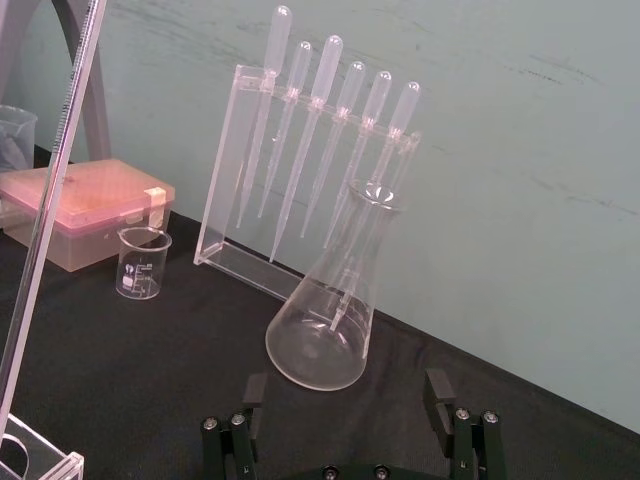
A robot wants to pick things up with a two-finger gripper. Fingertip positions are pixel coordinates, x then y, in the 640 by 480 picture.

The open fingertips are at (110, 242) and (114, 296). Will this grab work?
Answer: No

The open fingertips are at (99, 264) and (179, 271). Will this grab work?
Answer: Yes

